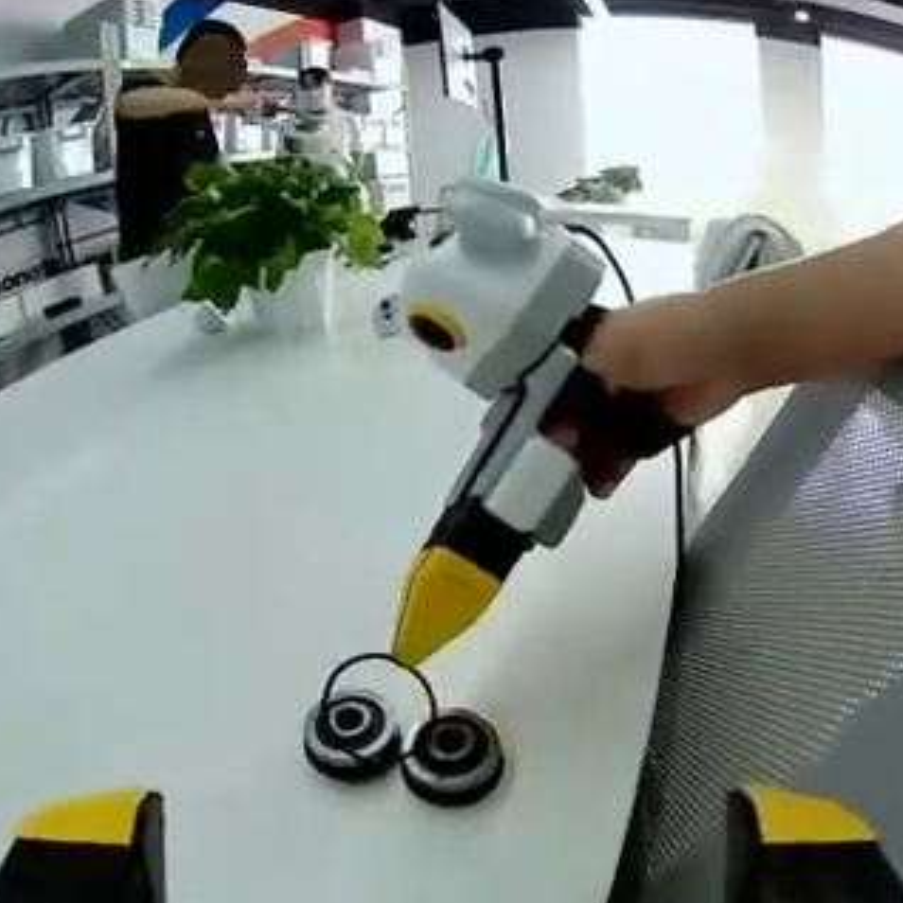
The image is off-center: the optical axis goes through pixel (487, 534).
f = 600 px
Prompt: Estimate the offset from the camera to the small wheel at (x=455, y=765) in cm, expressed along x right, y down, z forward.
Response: (-0.4, 9.9, 23.3)

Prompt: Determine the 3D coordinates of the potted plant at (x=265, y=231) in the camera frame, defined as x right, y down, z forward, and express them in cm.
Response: (-29.1, -42.8, 76.7)

